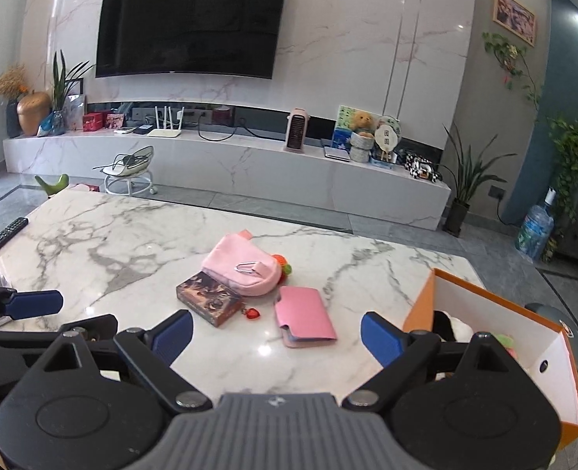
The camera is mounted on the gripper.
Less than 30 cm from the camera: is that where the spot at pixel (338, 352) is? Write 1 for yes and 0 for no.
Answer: 0
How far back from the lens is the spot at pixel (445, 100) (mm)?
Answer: About 1576 mm.
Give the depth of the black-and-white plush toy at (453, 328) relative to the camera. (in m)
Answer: About 0.316 m.
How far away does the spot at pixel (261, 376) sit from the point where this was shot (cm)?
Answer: About 33.9 cm.
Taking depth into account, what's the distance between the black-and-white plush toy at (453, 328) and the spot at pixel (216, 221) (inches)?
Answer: About 20.3 in.
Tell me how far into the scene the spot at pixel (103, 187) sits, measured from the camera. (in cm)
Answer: About 152.4 cm.
